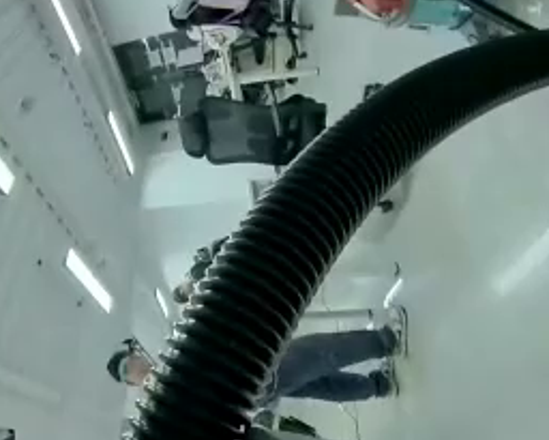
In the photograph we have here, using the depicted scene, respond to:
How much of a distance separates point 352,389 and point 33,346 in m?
2.78

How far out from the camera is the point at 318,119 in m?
1.77

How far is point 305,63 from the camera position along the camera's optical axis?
3.31 m

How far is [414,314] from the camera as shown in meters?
1.72

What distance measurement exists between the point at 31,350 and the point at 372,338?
9.427 feet

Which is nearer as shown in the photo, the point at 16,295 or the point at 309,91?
the point at 16,295

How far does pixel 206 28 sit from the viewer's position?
2.71m

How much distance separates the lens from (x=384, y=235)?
2076 mm

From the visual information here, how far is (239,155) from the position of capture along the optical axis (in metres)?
2.17

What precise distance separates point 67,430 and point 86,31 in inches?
230.69

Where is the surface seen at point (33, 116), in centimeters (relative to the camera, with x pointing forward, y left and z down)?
(288.6, 249.5, -127.6)

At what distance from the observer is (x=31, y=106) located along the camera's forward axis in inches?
112.84

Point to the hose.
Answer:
(191, 415)

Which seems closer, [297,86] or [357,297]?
[357,297]

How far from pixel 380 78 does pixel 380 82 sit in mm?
23

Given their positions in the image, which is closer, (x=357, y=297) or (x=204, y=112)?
(x=204, y=112)

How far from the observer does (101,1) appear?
4514mm

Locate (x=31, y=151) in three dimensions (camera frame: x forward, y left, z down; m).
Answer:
(2.589, 2.281, -0.788)
